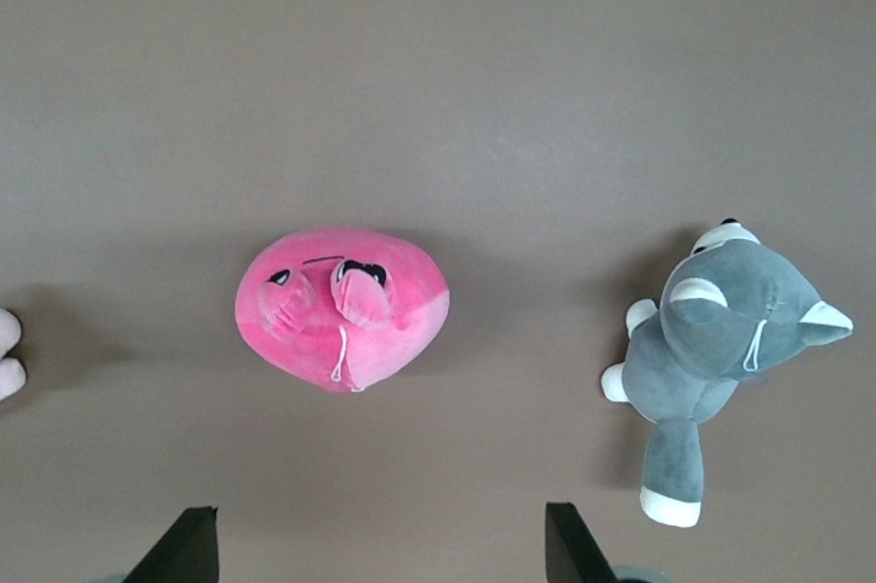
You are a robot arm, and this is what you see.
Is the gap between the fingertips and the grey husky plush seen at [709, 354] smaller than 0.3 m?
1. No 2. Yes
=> 1
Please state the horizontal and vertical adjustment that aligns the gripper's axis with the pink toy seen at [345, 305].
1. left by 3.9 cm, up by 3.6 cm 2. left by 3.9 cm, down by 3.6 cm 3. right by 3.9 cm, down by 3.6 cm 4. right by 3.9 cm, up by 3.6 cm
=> 1
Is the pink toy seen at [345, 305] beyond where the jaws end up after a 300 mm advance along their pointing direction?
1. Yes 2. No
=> 2
